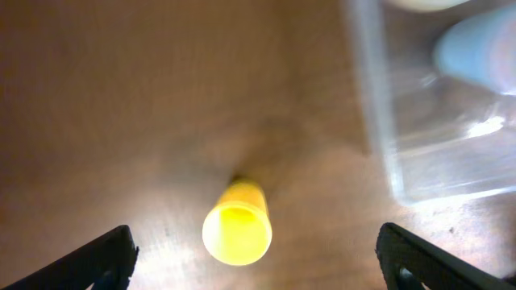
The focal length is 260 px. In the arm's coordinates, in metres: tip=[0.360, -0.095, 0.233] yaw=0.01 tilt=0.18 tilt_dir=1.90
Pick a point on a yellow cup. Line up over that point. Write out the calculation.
Yellow cup: at (237, 229)
Spot straight below the gripper: (269, 117)
Gap right in the image: about -0.037 m
Gap up in the image: about -0.136 m
Image right, in the arm's axes = (cos(yaw), sin(yaw)) = (cos(0.01), sin(0.01)) = (1.000, 0.010)
Image up, in the arm's axes = (-sin(yaw), cos(yaw)) = (-0.010, 1.000)
Move = gap right * image right + gap up * image up = -0.037 * (1.000, 0.010) + (-0.136) * (-0.010, 1.000) = (-0.036, -0.136) m
New position = tip + move = (0.360, -0.095) + (-0.036, -0.136) = (0.324, -0.231) m
Distance to move = sqrt((-0.036)^2 + (-0.136)^2) = 0.141 m
Lined up before the move (within 0.02 m)? 0.141 >= 0.02, so no
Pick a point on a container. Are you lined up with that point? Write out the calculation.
Container: at (441, 122)
Spot straight below the gripper: (269, 117)
Gap right in the image: about 0.211 m
Gap up in the image: about 0.000 m
Image right, in the arm's axes = (cos(yaw), sin(yaw)) = (cos(0.01), sin(0.01)) = (1.000, 0.010)
Image up, in the arm's axes = (-sin(yaw), cos(yaw)) = (-0.010, 1.000)
Move = gap right * image right + gap up * image up = 0.211 * (1.000, 0.010) + 0.000 * (-0.010, 1.000) = (0.211, 0.002) m
New position = tip + move = (0.360, -0.095) + (0.211, 0.002) = (0.571, -0.093) m
Distance to move = sqrt(0.211^2 + 0.002^2) = 0.211 m
Lined up (within 0.02 m)? 0.211 >= 0.02, so no
